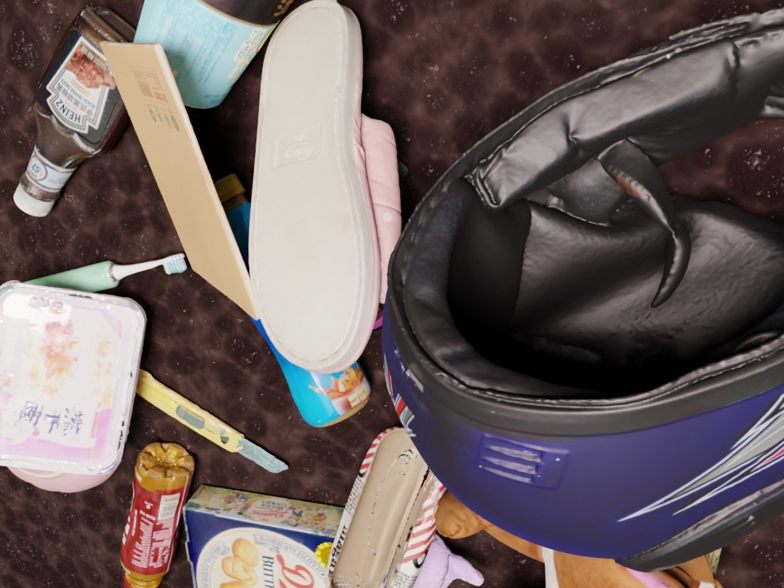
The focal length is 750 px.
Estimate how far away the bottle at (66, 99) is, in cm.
65.4
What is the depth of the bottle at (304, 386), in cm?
62.1
